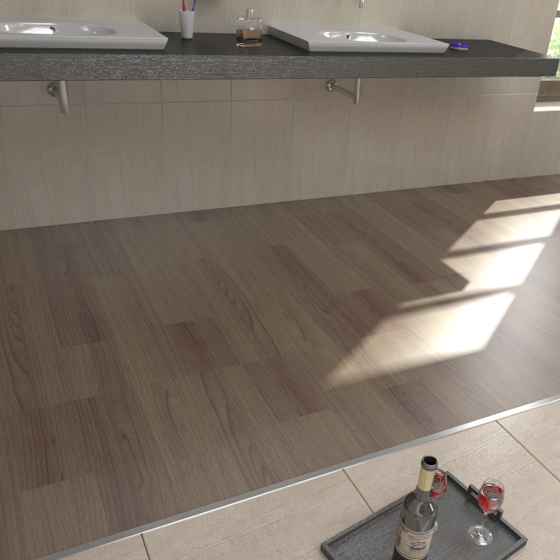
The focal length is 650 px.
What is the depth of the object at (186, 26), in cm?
245.4
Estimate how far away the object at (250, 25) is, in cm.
243.5
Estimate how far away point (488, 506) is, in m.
1.408
